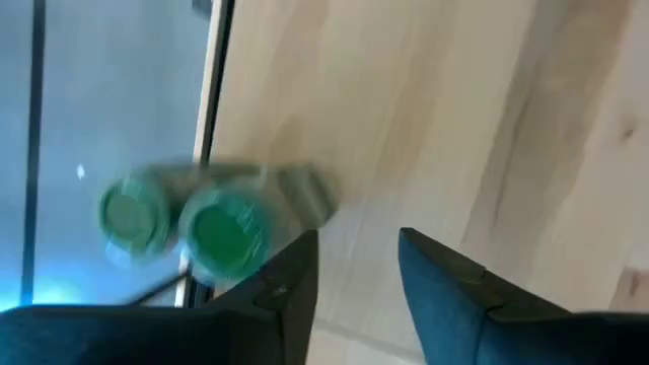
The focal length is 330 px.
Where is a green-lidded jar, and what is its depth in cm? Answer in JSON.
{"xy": [136, 206], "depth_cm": 14.6}
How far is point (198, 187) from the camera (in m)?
0.168
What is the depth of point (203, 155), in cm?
27.2
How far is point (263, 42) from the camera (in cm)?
23.6
